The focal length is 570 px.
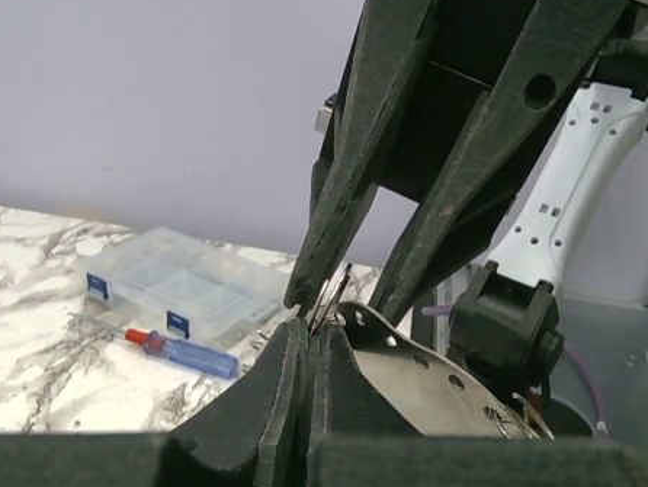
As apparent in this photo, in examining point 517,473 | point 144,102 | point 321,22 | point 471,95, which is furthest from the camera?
point 144,102

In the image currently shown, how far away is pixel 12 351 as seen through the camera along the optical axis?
558 millimetres

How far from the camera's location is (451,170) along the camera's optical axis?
0.150 m

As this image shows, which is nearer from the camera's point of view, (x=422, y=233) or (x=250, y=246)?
(x=422, y=233)

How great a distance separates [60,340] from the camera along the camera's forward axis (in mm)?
578

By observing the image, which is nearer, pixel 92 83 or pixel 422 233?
pixel 422 233

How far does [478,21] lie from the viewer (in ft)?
0.525

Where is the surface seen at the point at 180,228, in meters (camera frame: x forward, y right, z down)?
(0.842, -0.209, -0.021)

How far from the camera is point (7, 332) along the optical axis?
58.3cm

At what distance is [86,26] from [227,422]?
30.91 inches

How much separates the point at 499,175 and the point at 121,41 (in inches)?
27.59

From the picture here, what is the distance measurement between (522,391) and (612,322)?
0.967 feet

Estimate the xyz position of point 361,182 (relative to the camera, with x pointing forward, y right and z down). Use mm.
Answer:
(158, 10, -17)

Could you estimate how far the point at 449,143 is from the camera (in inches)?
7.12

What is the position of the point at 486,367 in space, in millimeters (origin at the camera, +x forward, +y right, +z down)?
(461, 133, 102)

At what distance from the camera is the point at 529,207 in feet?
1.544

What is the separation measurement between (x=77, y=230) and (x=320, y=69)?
1.314 feet

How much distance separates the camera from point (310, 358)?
127 mm

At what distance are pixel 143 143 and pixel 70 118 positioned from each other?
0.108 m

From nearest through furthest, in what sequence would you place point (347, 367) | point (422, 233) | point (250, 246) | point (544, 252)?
point (347, 367) < point (422, 233) < point (544, 252) < point (250, 246)

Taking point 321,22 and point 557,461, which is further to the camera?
point 321,22

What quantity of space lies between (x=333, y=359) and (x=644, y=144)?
698mm

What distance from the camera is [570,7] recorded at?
14.4 cm
